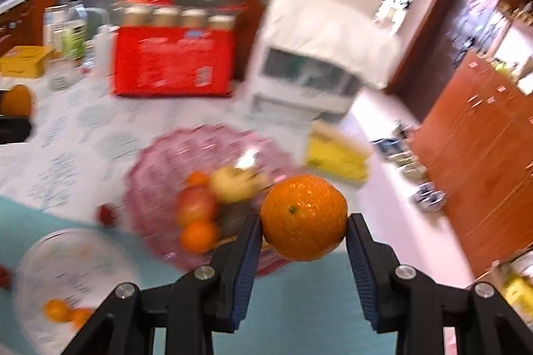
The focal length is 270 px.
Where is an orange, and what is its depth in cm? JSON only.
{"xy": [303, 211], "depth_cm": 10.9}
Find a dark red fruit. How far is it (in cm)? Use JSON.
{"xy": [105, 213], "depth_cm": 29.8}
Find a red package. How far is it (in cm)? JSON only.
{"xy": [155, 60], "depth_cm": 50.2}
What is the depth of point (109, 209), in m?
0.30
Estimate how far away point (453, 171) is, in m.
1.83
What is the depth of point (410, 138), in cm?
239.0
